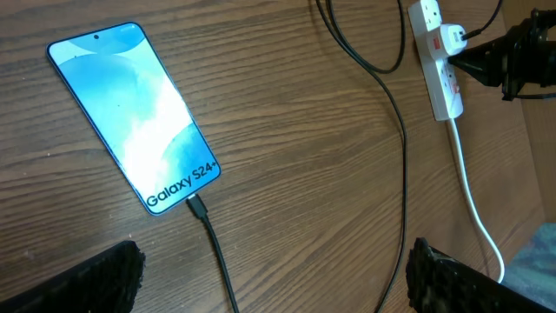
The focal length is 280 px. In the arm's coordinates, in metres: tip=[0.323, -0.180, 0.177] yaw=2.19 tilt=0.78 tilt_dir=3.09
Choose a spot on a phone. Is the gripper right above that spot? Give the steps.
Phone: at (107, 62)
Going straight down, the gripper lands at: (168, 214)
Offset right in the picture ≈ -0.057 m
Offset up in the picture ≈ 0.127 m
Picture right, in the arm's axes = (cos(yaw), sin(yaw)) = (cos(2.19), sin(2.19)) = (-0.580, 0.814)
Picture up, in the arm's axes = (-sin(yaw), cos(yaw)) = (-0.814, -0.580)
Move = offset right × picture right + offset up × picture up = -0.057 × (-0.580, 0.814) + 0.127 × (-0.814, -0.580) = (-0.070, -0.120) m
Goal = tip + move = (0.323, -0.180) + (-0.070, -0.120) = (0.253, -0.300) m
Distance to move = √((-0.070)² + (-0.120)²) = 0.139 m
Lined up (within 0.02 m)? 0.139 ≥ 0.02, so no
